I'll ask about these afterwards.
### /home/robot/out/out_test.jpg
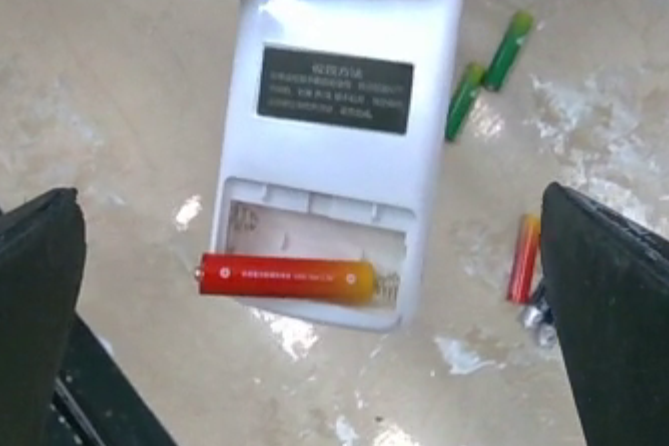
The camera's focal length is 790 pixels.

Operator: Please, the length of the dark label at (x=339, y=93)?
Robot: approximately 3.6 cm
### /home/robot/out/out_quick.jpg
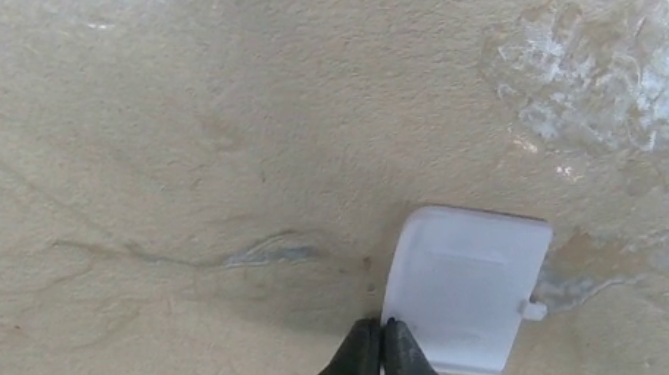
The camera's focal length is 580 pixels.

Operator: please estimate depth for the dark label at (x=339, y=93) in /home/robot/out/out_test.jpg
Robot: approximately 18.9 cm
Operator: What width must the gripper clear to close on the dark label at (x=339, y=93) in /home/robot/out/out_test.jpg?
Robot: approximately 1.7 cm
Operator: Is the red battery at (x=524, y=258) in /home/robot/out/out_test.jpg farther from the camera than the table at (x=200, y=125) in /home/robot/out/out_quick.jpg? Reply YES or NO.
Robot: YES
